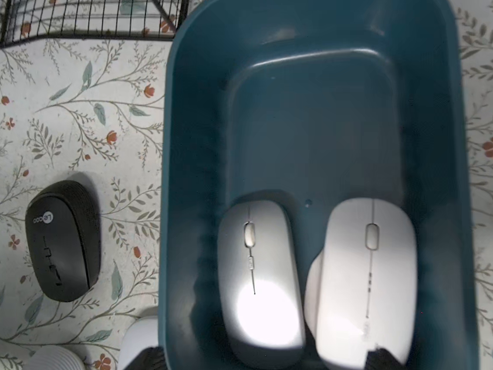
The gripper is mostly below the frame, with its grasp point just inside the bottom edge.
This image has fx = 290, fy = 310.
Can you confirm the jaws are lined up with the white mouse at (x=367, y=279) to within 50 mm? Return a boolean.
false
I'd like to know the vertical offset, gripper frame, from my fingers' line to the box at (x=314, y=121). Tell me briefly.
Around 35 mm up, I think.
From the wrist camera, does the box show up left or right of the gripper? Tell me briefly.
Hmm, right.
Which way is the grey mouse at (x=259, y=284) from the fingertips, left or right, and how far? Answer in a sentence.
That's 7 mm left.
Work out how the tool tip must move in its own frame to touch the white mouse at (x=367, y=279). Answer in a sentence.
Move the gripper 61 mm right, 38 mm down and 80 mm forward.
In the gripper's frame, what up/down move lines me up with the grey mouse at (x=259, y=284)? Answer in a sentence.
The TCP, moving up or down in the gripper frame to center on the grey mouse at (x=259, y=284), needs to go 52 mm down.
